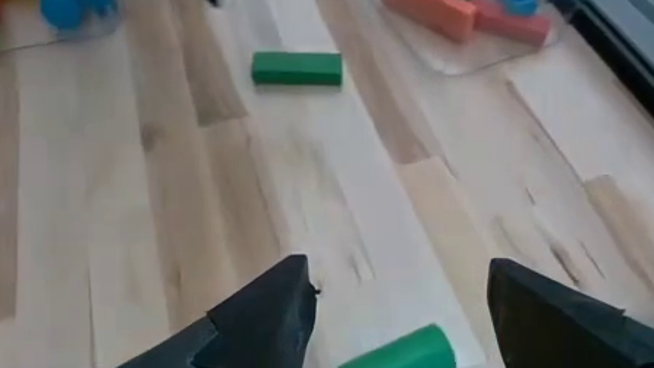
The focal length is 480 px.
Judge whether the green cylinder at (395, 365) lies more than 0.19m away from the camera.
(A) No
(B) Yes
B
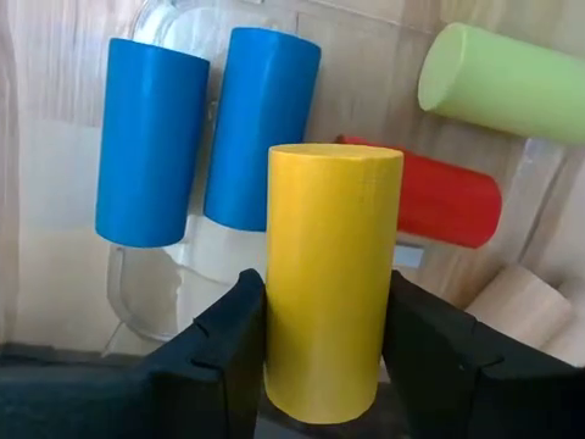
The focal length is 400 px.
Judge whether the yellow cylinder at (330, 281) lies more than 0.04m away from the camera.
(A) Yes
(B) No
A
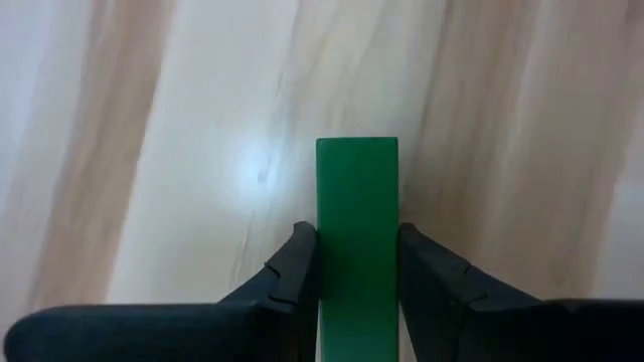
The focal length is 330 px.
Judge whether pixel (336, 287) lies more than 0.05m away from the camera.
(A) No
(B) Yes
B
